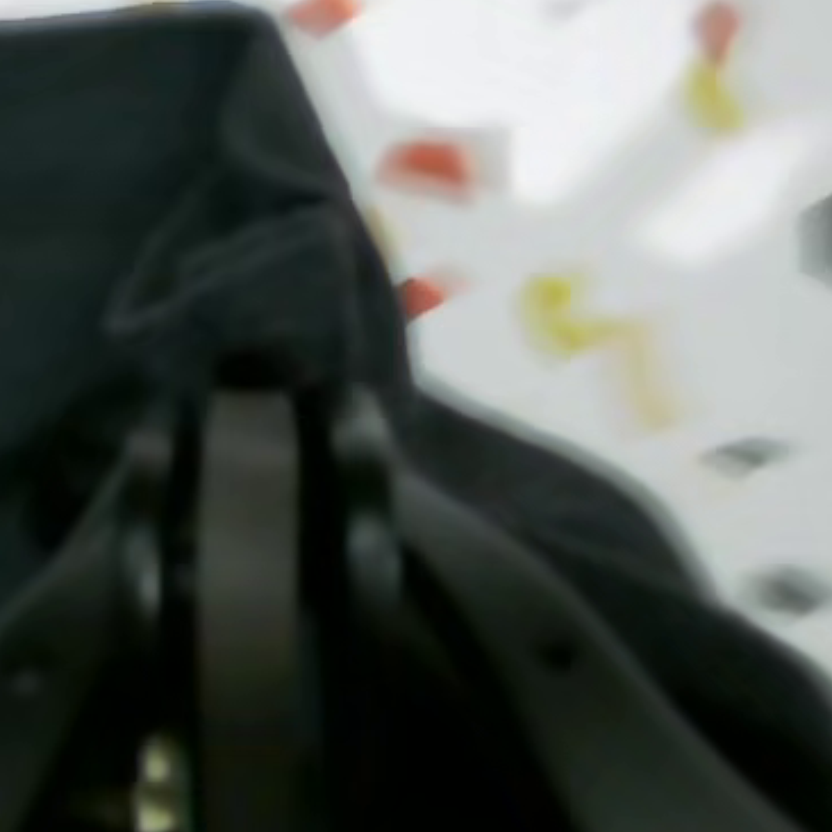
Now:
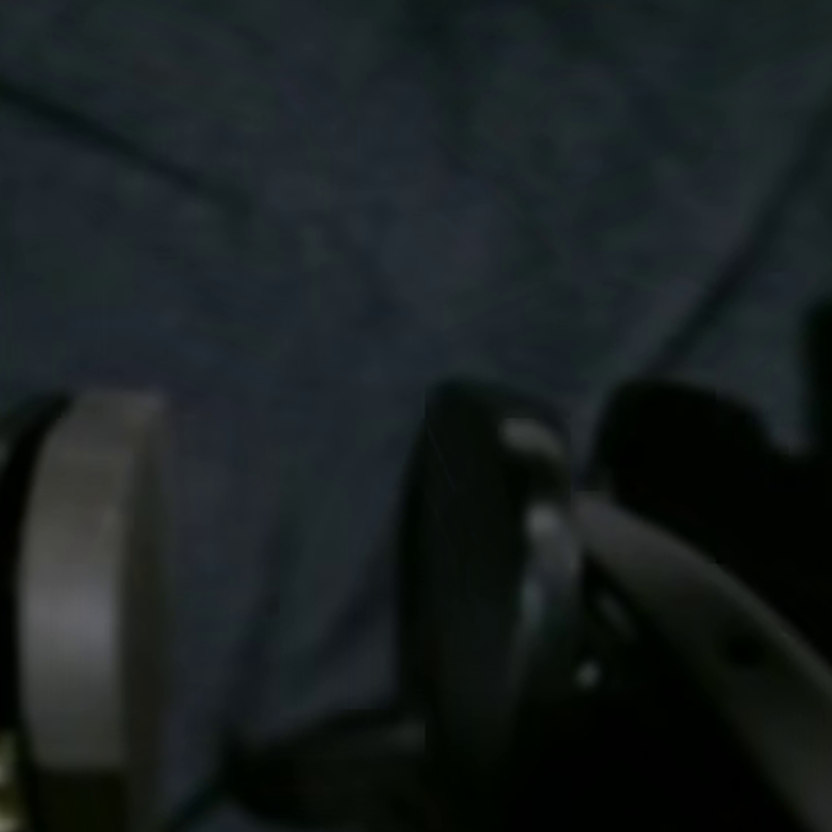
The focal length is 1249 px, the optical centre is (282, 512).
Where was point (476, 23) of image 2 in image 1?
out of view
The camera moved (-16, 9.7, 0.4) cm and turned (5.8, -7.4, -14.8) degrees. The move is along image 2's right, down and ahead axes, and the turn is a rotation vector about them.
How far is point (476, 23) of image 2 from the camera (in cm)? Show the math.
In image 1: out of view, so can't triangulate
Depth by eye ≈ 21.8 cm
